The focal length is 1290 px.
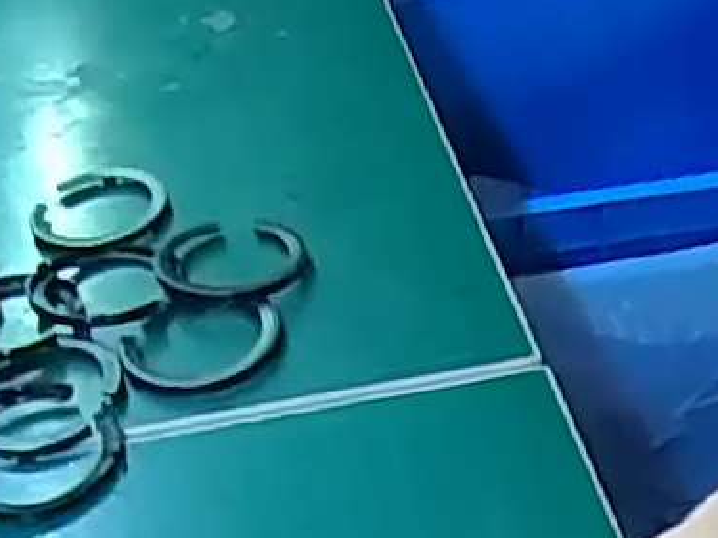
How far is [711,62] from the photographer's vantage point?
4.510ft

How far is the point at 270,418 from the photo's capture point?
0.376 m

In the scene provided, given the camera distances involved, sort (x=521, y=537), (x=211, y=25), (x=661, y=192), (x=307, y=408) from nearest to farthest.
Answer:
1. (x=521, y=537)
2. (x=307, y=408)
3. (x=211, y=25)
4. (x=661, y=192)

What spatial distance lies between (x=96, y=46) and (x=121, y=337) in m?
0.193

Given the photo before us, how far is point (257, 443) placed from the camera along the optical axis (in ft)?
1.215

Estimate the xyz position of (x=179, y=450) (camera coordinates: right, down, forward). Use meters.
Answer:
(-0.052, 0.052, 0.370)

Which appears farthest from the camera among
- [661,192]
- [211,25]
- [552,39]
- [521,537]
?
[552,39]

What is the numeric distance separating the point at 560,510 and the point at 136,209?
0.197 m

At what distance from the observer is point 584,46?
130.4cm

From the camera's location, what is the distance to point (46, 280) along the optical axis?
42.8cm

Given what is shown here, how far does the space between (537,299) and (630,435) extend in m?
0.137

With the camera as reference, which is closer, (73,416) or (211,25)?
(73,416)

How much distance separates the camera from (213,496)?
354 mm

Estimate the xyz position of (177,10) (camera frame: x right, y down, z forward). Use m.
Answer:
(-0.084, -0.120, 0.592)

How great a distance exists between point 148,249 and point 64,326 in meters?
0.054

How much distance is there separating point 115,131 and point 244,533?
0.216 meters

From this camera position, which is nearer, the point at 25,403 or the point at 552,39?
the point at 25,403

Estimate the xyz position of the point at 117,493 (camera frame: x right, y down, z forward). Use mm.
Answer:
(-67, 63, 359)

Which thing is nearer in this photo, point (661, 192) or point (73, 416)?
point (73, 416)

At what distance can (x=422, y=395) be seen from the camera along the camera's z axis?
37.8cm

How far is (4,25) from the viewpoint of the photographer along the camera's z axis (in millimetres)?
608

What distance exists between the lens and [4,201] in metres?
0.477
